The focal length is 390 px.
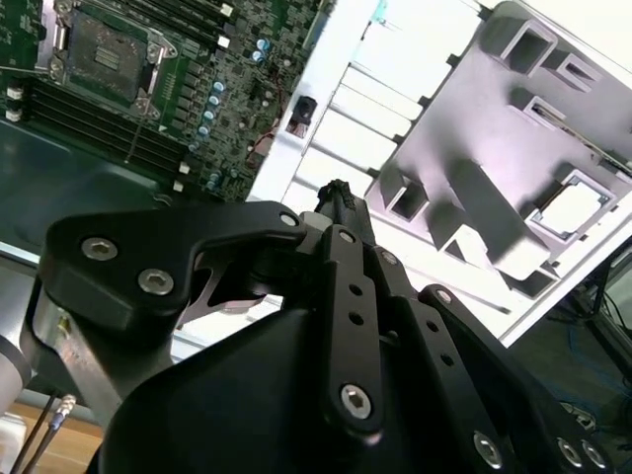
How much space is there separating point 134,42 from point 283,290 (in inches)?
11.45

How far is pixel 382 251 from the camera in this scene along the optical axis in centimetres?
13.2

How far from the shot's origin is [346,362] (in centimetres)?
7.2

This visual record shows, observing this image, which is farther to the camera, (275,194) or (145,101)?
(145,101)

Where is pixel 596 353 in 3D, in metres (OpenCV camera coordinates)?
(1.215, 0.513, 1.664)

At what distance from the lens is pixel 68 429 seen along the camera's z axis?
2.790ft

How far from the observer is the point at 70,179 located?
0.33 metres

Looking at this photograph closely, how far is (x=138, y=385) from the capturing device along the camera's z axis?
6.1 centimetres

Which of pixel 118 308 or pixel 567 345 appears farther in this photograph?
pixel 567 345

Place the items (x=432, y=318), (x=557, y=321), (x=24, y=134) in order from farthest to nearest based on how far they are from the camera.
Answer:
(x=557, y=321)
(x=24, y=134)
(x=432, y=318)

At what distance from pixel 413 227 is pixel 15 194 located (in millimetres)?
348

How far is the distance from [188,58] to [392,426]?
32.4cm

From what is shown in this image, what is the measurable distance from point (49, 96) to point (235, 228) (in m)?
0.33

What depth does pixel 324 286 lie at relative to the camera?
96mm

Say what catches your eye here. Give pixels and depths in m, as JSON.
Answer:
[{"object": "cpu", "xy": [573, 209], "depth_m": 0.371}]

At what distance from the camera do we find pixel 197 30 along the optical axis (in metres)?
0.30

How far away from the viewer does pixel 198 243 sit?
0.09 m

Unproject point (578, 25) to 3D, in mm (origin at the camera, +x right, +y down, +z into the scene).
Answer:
(209, -165, 306)
